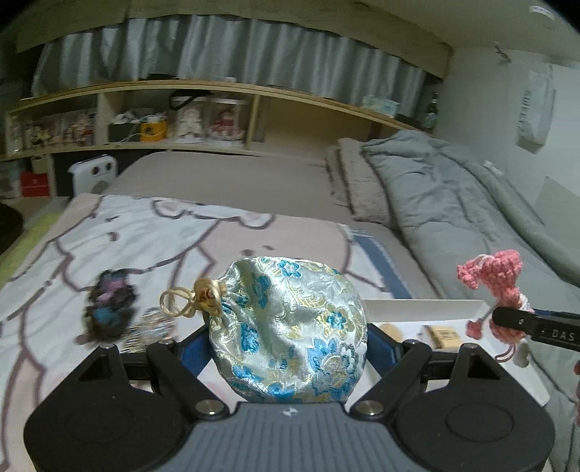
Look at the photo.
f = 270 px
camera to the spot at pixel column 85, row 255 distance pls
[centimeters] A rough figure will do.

39

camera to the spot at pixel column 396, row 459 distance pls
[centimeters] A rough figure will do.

4

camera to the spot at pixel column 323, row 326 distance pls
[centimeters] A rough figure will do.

12

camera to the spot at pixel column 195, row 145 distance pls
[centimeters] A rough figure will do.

103

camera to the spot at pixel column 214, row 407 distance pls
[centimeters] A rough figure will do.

6

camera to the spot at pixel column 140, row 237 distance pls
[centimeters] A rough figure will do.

48

